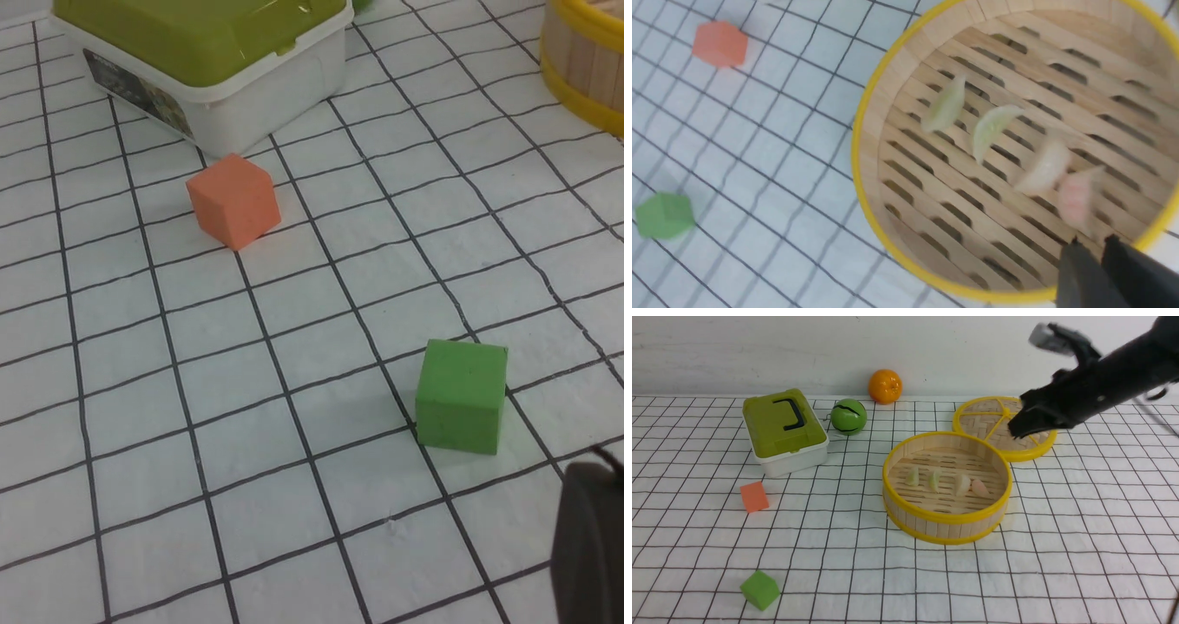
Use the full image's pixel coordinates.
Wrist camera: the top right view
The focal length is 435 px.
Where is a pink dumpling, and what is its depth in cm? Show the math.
Pixel: (1075, 200)
Endpoints: (1058, 193), (1092, 199)
Size in pixels = sqrt((1092 - 1058)**2 + (199 - 193)**2) = 35 px
Actual size ~ 2.1 cm
Distance from the camera = focal length * actual size / size in pixels = 435 * 2.1 / 35 = 26.1 cm
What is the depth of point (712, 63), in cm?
43.7
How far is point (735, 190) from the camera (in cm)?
41.9
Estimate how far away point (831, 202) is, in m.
0.37
